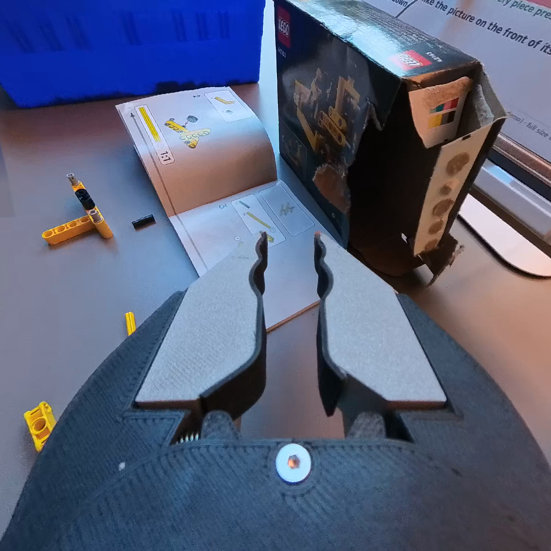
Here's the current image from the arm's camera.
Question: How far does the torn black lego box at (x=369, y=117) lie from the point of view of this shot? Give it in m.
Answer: I'd estimate 0.139 m.

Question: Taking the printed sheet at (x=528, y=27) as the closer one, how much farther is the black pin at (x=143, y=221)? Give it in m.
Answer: 0.078 m more distance.

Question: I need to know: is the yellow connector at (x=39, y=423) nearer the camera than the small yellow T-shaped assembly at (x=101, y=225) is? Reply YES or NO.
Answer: YES

